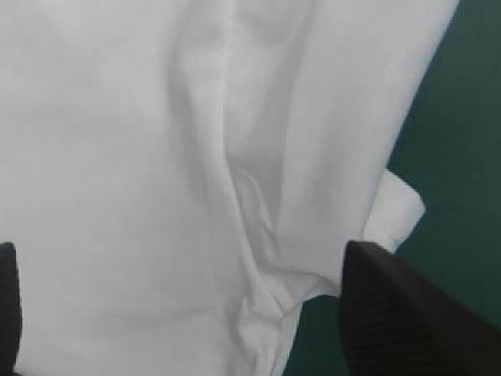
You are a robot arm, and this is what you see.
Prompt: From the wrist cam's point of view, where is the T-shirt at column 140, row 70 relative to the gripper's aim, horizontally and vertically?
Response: In its own frame, the gripper should go toward the T-shirt at column 140, row 70 by 1.1 cm to the left and 1.5 cm up.

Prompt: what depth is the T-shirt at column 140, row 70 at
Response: Seen from the camera, the T-shirt at column 140, row 70 lies at a depth of 21.6 cm.

